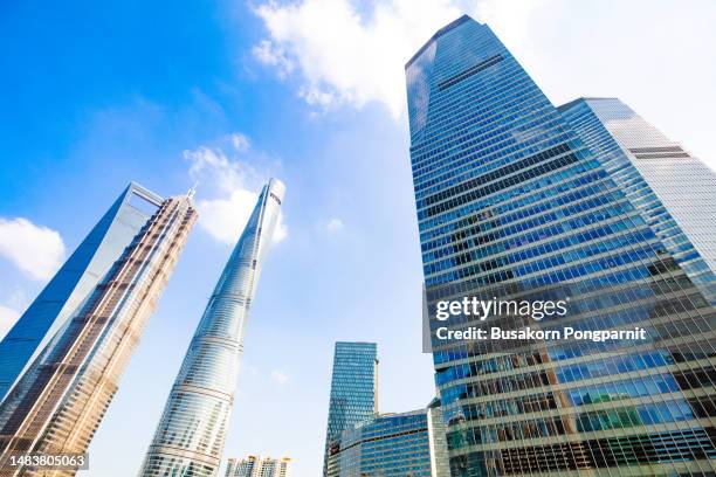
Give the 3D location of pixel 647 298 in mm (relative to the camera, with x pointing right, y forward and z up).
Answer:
(36817, 47688, -7661)

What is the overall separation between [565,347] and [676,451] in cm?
1442

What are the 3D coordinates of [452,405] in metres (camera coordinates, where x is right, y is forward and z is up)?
(13.47, 53.62, -23.84)

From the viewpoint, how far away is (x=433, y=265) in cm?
6956

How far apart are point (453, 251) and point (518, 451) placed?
33.7 metres

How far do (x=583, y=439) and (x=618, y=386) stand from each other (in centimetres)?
728

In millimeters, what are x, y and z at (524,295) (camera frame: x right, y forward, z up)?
(25365, 57062, -8633)

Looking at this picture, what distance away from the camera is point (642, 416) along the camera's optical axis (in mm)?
40406

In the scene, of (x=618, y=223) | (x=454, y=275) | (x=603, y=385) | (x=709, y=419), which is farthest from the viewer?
(x=454, y=275)

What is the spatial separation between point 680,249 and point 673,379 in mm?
48030

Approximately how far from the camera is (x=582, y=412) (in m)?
43.8

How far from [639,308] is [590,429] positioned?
16.7m

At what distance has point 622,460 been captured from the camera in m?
39.2

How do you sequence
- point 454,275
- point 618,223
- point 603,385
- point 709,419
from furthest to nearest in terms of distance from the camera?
1. point 454,275
2. point 618,223
3. point 603,385
4. point 709,419

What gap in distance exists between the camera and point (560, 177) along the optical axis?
67.1m

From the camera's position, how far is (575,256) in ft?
185

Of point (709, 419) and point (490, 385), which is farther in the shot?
point (490, 385)

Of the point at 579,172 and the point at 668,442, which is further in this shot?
the point at 579,172

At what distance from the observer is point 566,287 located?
5409cm

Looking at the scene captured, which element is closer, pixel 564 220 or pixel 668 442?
pixel 668 442

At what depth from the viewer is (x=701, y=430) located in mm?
37219

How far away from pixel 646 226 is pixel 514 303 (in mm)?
21263

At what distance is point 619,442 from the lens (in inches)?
1582
